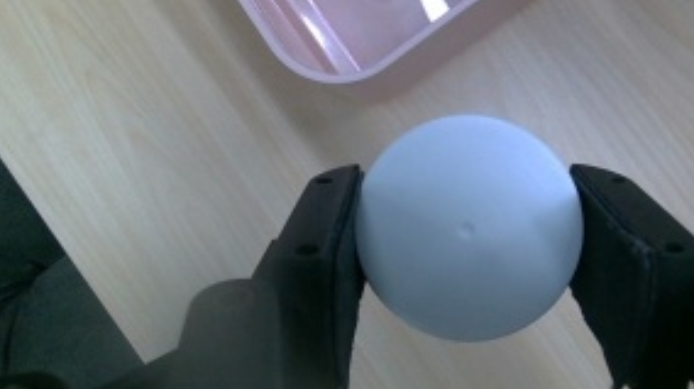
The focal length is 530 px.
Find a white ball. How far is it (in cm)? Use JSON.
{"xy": [470, 218], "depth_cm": 8.3}
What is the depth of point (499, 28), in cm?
29.6
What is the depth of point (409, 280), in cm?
8.4
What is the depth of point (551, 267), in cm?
8.3
